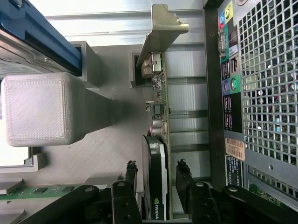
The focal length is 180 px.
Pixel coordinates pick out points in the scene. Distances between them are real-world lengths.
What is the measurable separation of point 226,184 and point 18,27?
222mm

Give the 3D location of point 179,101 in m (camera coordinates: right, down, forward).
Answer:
(0.036, -0.015, 0.217)

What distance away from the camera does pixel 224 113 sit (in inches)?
7.70

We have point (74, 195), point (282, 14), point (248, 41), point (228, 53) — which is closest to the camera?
point (74, 195)

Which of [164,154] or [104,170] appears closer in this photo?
[164,154]

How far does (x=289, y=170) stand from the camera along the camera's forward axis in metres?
0.111

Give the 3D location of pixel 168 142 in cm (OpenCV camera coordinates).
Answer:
(1.5, 2.1, 13.5)

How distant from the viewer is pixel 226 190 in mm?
98

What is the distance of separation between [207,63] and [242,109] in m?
0.066

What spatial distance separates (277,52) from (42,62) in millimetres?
159

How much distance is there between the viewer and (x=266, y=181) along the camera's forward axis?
15.5 cm

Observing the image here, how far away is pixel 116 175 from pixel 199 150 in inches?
3.98

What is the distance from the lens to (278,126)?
0.392ft

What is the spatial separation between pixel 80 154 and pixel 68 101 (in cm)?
15.6

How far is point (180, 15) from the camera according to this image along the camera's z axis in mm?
215

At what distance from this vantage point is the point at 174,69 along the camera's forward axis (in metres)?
0.216

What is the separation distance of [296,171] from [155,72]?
10.8 centimetres

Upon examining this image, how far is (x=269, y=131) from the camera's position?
12.8 cm

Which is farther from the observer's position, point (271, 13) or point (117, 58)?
point (117, 58)

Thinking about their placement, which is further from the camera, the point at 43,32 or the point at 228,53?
the point at 228,53

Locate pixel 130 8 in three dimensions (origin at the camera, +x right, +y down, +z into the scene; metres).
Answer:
(-0.021, -0.124, 0.215)

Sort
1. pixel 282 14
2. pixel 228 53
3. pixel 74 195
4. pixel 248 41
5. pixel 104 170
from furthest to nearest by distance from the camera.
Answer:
pixel 104 170 → pixel 228 53 → pixel 248 41 → pixel 282 14 → pixel 74 195

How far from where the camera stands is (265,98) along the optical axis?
0.131 metres
